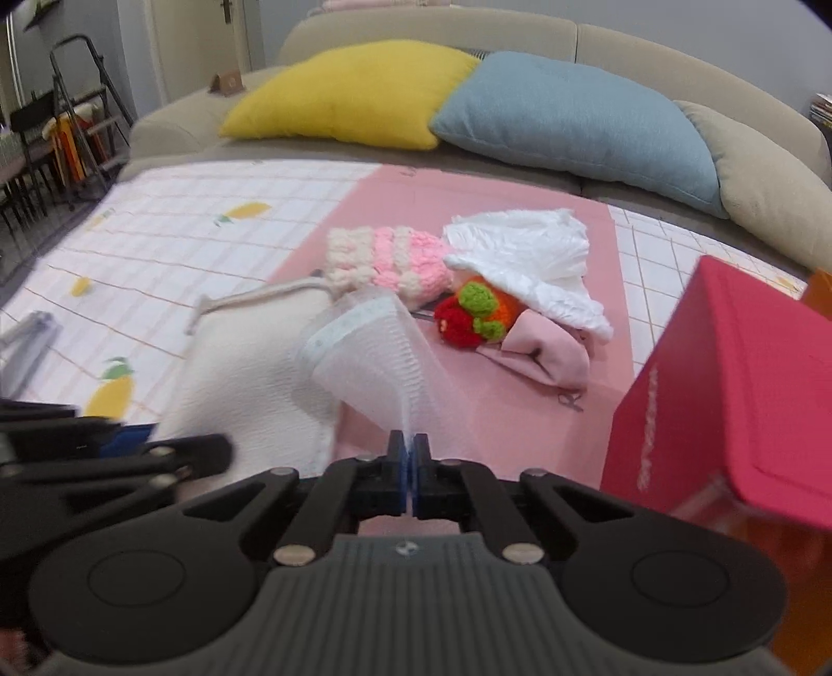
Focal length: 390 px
distance from the pink cloth located at (535,348) to the white cloth located at (533,254)? Round it. ~8 cm.
How wide must the gripper open to fit around the crochet fruit toy? Round it. ~4 cm.
distance camera the pink cloth located at (535,348)
Round it. ~22 cm.
The white cloth located at (533,254) or the crochet fruit toy: which one is nearer the camera? The crochet fruit toy.
